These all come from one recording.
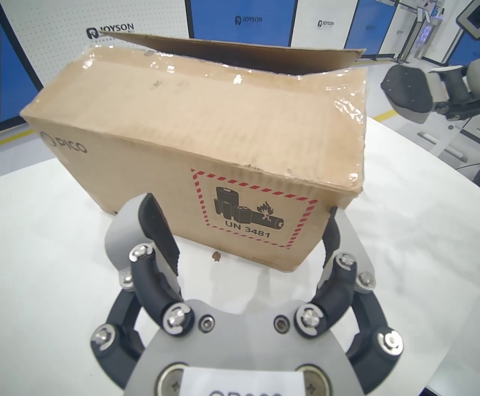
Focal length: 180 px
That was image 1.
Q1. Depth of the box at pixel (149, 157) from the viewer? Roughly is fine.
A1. 14 cm

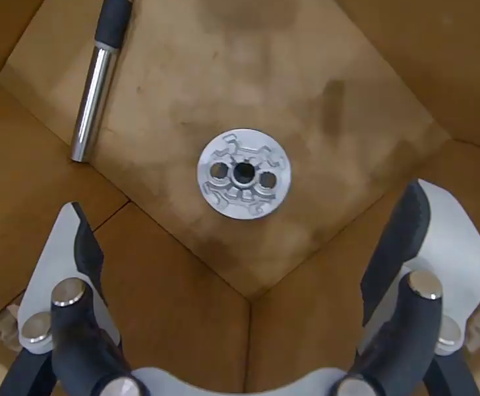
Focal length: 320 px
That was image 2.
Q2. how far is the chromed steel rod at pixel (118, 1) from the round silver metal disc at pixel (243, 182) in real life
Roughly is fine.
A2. 16 cm

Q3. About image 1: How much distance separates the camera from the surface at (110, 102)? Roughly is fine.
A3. 15 cm

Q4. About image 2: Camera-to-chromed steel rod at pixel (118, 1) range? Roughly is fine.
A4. 21 cm

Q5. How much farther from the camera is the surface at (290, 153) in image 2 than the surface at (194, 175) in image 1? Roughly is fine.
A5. 11 cm

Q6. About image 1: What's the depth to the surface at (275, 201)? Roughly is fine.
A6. 14 cm

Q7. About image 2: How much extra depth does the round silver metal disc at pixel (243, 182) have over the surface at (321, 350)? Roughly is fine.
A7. 5 cm

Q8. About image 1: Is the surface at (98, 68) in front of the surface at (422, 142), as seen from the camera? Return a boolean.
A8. true

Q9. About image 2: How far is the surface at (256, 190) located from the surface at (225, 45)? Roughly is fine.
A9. 11 cm

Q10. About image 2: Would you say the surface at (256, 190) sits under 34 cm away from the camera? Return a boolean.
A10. true

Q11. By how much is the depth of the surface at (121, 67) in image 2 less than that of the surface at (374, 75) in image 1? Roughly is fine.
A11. 260 cm

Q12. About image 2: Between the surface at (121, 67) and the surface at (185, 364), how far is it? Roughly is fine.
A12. 21 cm

